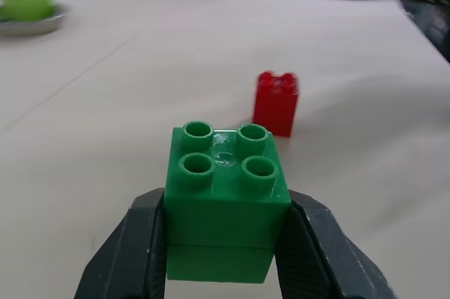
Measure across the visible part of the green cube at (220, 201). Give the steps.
Actual span ≈ 3.1 cm
Endpoints: (164, 199), (289, 205)
Apparent span = √((289 - 164)² + (205 - 199)²) = 125 px
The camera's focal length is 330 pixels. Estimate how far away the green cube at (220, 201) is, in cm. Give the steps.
Depth = focal length × actual span / apparent span = 330 × 3.1 / 125 = 8.2 cm
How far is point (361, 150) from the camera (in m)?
0.24
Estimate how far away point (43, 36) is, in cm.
47.2
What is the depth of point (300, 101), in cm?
30.2
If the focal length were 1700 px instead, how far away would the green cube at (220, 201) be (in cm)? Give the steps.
Depth = focal length × actual span / apparent span = 1700 × 3.1 / 125 = 42.2 cm
